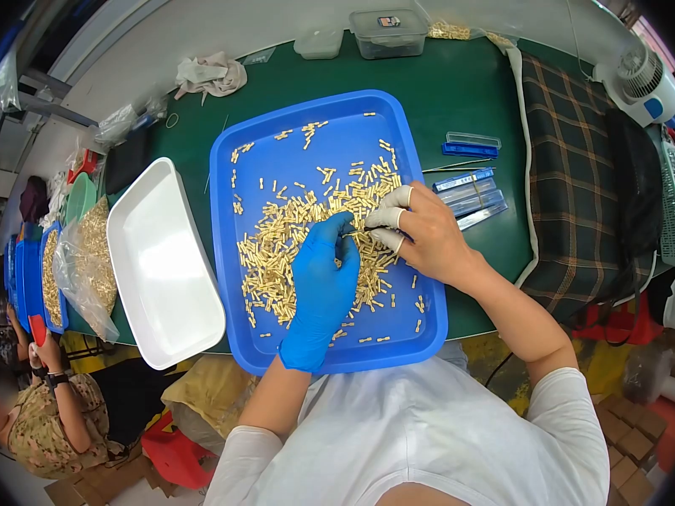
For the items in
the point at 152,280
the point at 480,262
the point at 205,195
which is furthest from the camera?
the point at 152,280

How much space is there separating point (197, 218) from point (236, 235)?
90 mm

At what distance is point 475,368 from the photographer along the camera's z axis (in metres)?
1.060

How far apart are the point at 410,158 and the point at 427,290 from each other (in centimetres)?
17.6

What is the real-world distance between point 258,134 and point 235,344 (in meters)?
0.328

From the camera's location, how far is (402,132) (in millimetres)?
319

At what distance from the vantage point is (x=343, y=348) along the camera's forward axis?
0.345 m

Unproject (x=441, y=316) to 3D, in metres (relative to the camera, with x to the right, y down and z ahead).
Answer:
(0.131, 0.078, 0.299)

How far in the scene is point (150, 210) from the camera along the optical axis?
0.465 metres

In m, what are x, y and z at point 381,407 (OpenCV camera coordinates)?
(0.046, 0.159, 0.231)

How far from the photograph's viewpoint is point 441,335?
11.69 inches

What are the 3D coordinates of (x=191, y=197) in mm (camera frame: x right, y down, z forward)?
(-258, -101, 399)

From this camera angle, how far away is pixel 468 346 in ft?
3.444

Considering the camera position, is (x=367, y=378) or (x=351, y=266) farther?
(x=367, y=378)

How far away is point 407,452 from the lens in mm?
176

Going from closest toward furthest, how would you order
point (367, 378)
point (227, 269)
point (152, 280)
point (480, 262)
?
1. point (480, 262)
2. point (367, 378)
3. point (227, 269)
4. point (152, 280)

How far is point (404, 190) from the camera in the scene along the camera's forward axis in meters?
0.247

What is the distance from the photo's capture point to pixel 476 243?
1.087ft

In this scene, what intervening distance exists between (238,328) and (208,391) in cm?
50.7

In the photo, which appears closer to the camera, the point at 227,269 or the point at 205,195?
the point at 227,269

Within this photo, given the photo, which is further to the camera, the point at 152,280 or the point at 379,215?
the point at 152,280

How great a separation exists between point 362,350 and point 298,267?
0.169m

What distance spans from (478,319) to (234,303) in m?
0.358
